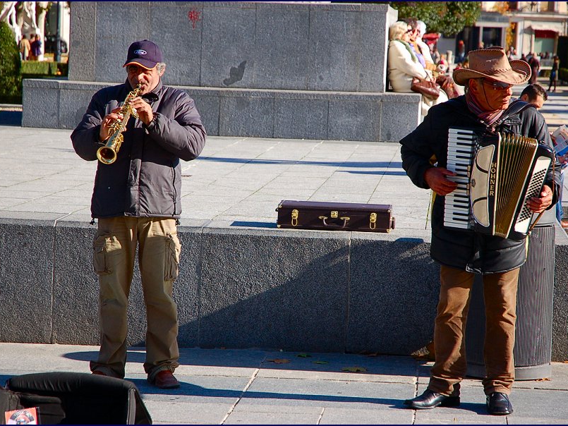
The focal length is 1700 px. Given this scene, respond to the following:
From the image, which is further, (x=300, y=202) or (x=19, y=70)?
(x=19, y=70)

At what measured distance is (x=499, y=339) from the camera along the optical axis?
9.34m

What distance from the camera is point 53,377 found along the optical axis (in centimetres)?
750

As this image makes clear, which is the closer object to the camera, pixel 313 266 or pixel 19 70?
pixel 313 266

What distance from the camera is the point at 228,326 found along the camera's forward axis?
11.9 m

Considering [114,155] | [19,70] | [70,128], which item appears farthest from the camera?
[19,70]

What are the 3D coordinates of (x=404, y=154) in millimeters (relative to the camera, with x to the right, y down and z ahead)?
(677, -331, 9530)

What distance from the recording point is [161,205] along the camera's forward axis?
9.62 metres

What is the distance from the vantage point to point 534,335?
10.4 metres

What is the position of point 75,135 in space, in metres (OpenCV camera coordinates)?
(-1.18, -0.44, 9.57)

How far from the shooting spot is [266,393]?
10.1m

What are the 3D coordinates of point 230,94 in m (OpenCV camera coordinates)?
(-0.84, -1.87, 26.69)

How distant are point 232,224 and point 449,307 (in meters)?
3.07

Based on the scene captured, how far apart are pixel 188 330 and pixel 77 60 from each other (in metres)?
16.6

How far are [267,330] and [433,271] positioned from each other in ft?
4.24

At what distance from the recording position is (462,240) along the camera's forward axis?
918cm

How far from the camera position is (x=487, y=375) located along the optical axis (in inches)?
375

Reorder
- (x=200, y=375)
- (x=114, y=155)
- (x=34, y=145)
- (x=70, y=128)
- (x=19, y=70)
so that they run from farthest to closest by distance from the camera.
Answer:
(x=19, y=70), (x=70, y=128), (x=34, y=145), (x=200, y=375), (x=114, y=155)

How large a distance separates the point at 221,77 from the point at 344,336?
16.2 meters

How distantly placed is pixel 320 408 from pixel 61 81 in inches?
737

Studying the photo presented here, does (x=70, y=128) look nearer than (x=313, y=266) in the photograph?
No

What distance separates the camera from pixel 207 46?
2752cm

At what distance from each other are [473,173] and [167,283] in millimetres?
2088
